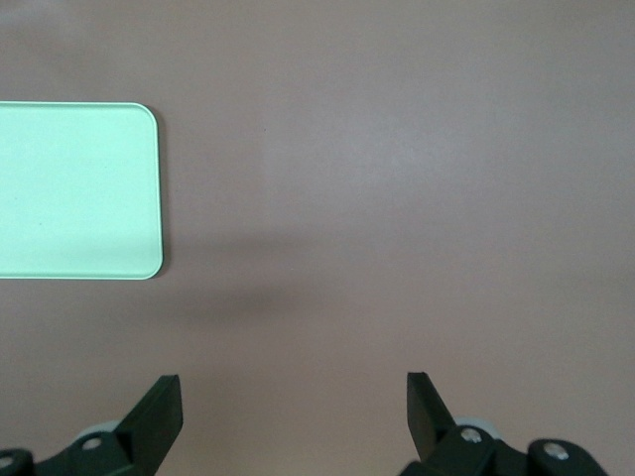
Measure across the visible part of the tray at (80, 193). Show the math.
True size ~ 26.6 cm
Edges: (81, 103), (81, 278)
Size in the image = 278 - 103 = 175 px
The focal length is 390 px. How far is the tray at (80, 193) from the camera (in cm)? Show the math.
Distance = focal length * true size / size in the image = 390 * 26.6 / 175 = 59.3 cm
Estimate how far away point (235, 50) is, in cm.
55.8
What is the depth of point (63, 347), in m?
0.616
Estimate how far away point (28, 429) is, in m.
0.633
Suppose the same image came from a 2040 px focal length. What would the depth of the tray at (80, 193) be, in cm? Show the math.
Distance = focal length * true size / size in the image = 2040 * 26.6 / 175 = 310.1 cm
